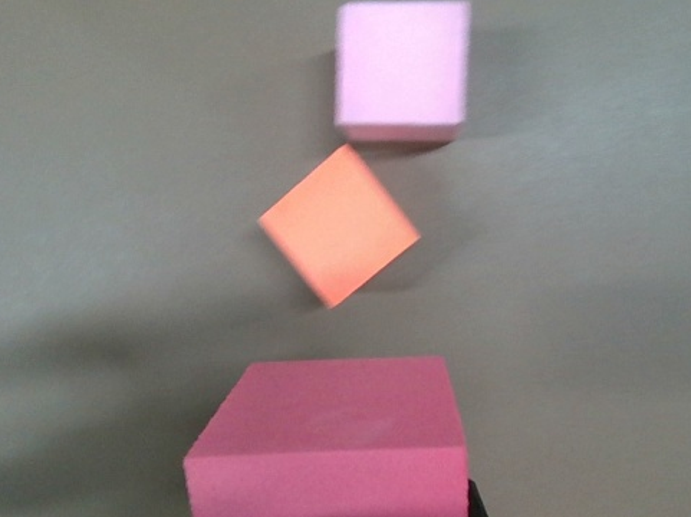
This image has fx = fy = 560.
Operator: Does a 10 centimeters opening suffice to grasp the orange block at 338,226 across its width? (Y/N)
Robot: Y
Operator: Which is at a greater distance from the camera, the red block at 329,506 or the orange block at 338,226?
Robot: The orange block
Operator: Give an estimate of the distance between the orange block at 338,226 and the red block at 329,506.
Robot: ~7.6 inches
